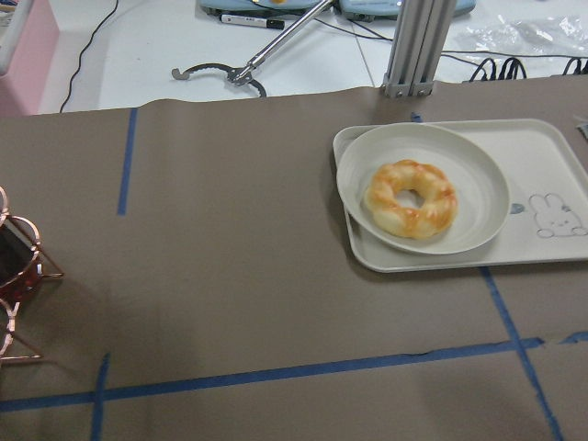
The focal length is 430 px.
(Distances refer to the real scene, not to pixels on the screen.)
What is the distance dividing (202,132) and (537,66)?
0.677m

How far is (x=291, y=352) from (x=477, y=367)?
176mm

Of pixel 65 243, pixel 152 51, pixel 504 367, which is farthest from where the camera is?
pixel 152 51

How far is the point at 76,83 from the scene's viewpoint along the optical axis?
81.0 cm

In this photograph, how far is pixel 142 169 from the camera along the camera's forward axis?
0.546 metres

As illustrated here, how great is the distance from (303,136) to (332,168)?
2.71 inches

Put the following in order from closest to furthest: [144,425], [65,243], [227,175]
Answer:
[144,425]
[65,243]
[227,175]

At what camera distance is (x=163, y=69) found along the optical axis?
83.6cm

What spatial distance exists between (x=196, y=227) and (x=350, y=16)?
671 millimetres

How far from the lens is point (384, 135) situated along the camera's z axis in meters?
0.549

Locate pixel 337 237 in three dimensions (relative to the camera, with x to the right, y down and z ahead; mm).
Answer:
(49, 17, 486)

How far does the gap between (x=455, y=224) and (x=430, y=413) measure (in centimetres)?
21.0

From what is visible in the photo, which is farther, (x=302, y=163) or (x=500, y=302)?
(x=302, y=163)

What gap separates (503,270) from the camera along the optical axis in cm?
46.2

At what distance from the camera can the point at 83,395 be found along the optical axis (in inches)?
15.29

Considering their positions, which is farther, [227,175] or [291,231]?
[227,175]

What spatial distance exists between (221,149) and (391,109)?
248 mm

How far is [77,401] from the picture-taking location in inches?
15.17

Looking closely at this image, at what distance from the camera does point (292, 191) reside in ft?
1.719

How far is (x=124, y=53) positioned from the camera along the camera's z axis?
2.840ft

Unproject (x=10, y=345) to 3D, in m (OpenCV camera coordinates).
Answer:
(-0.277, 0.120, 0.415)

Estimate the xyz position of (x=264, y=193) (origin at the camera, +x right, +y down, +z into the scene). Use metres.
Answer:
(-0.037, -0.036, 0.523)

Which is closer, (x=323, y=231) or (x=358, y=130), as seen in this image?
(x=323, y=231)
